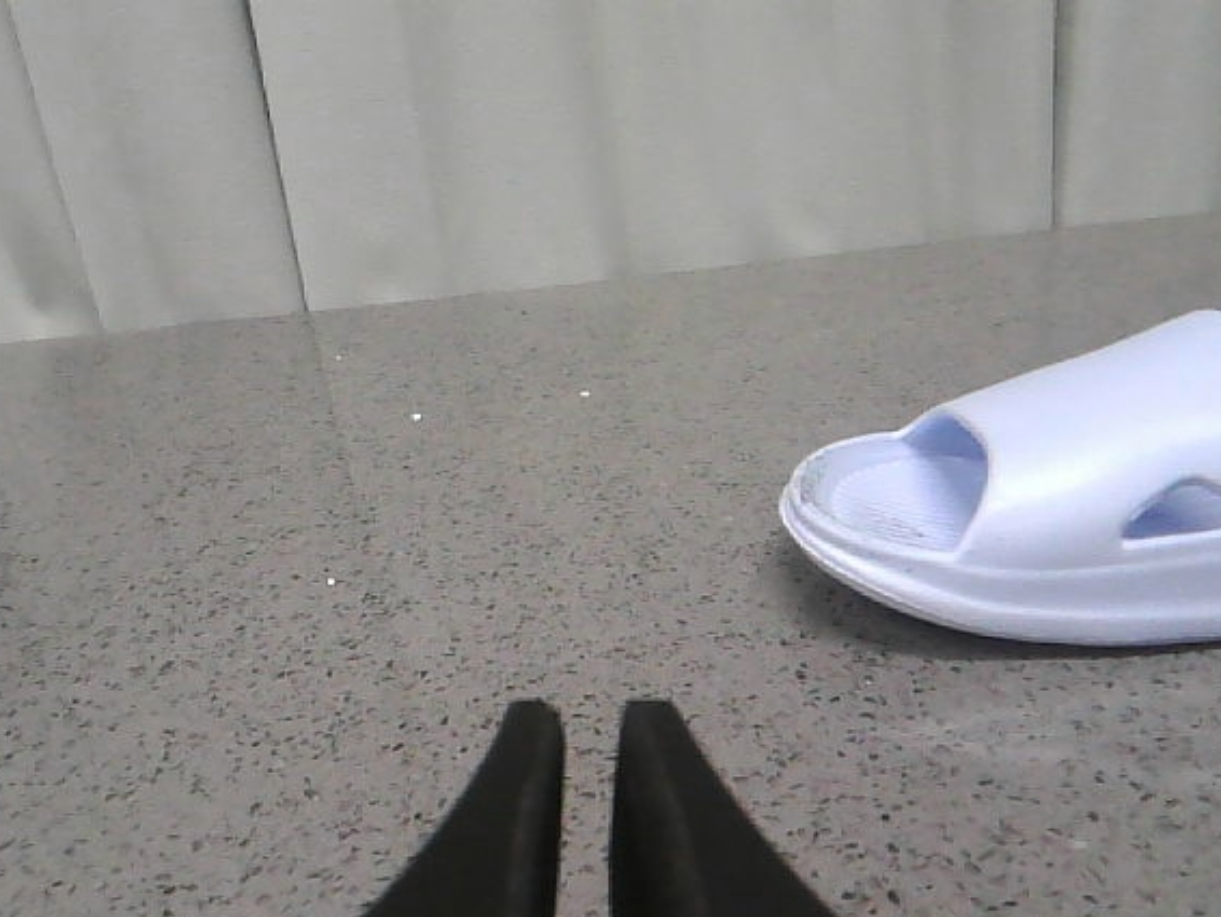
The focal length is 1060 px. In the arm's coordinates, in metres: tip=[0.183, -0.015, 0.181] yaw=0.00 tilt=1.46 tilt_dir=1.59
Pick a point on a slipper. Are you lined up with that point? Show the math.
Slipper: at (1092, 497)
Going straight down, the gripper lands: below the picture
Gap right in the picture ≈ 0.111 m
Gap up in the picture ≈ 0.128 m
Picture right, in the arm's axes = (cos(yaw), sin(yaw)) = (cos(0.00), sin(0.00)) = (1.000, 0.000)
Picture up, in the arm's axes = (-sin(yaw), cos(yaw)) = (0.000, 1.000)
Move = gap right × picture right + gap up × picture up = 0.111 × (1.000, 0.000) + 0.128 × (0.000, 1.000) = (0.111, 0.128) m
New position = tip + move = (0.183, -0.015) + (0.111, 0.128) = (0.294, 0.113) m
Length of the move = √(0.111² + 0.128²) = 0.169 m
Lined up (within 0.02 m)? 0.169 ≥ 0.02, so no
